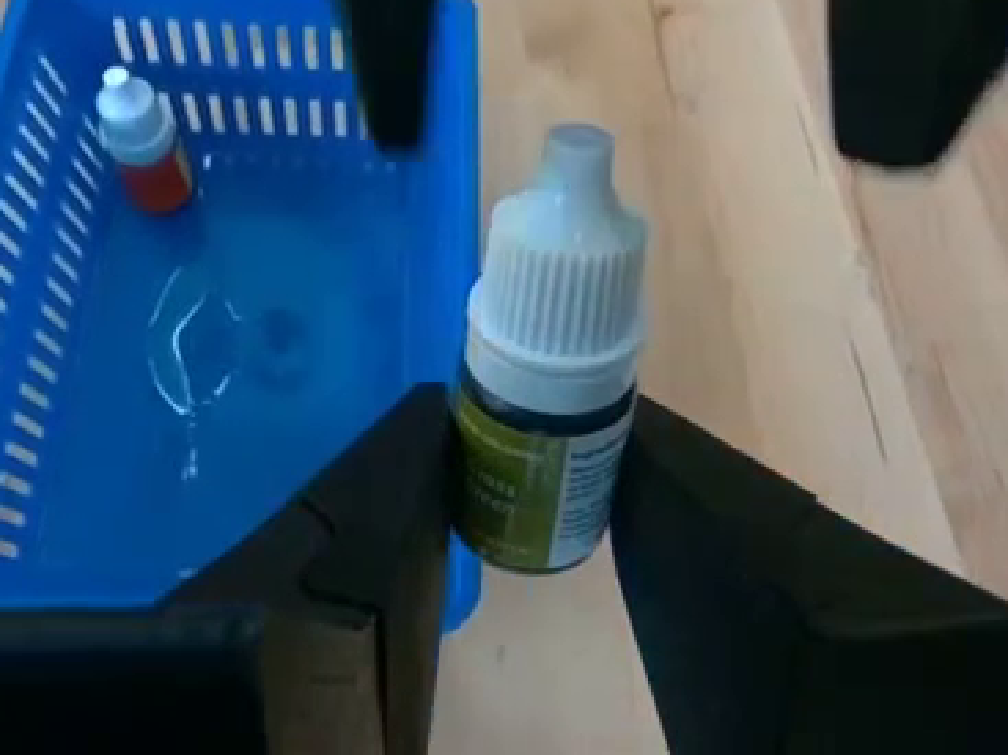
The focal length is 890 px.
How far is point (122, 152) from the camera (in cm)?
22.6
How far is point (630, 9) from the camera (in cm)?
30.0
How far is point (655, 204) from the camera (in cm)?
26.5
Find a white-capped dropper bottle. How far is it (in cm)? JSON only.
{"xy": [542, 396], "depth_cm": 8.2}
